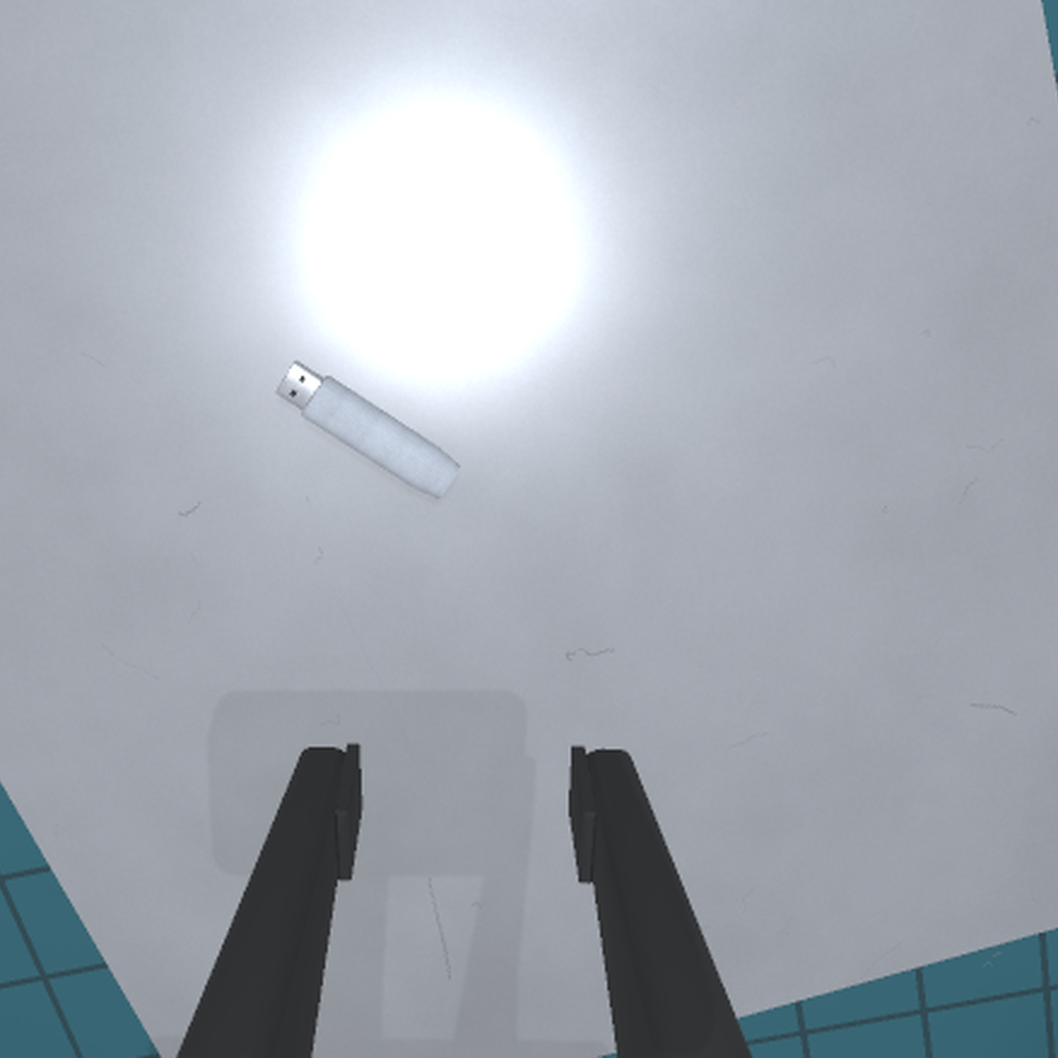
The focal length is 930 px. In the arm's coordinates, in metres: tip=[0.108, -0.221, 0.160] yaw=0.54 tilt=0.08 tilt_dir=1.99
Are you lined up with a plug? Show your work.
Plug: pixel (369, 430)
Spot straight below the gripper: (462, 582)
Offset right in the image ≈ -0.020 m
Offset up in the image ≈ 0.037 m
Image right, in the arm's axes = (cos(yaw), sin(yaw)) = (cos(0.54), sin(0.54)) = (0.858, 0.514)
Image up, in the arm's axes = (-sin(yaw), cos(yaw)) = (-0.514, 0.858)
Move = offset right · image right + offset up · image up = -0.020 · (0.858, 0.514) + 0.037 · (-0.514, 0.858) = (-0.036, 0.021) m
Goal = tip + move = (0.108, -0.221) + (-0.036, 0.021) = (0.072, -0.200) m
Length of the move = √((-0.036)² + 0.021²) = 0.042 m
Lined up (within 0.02 m)? 0.042 ≥ 0.02, so no
